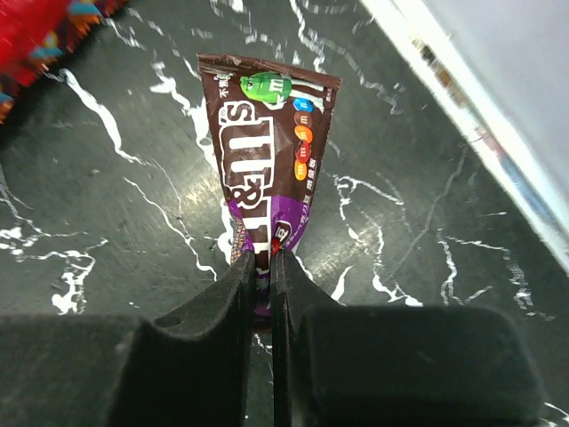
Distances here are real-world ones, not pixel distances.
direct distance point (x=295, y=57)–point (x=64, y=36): 11 centimetres
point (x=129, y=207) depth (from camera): 19 centimetres
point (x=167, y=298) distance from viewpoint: 20 centimetres
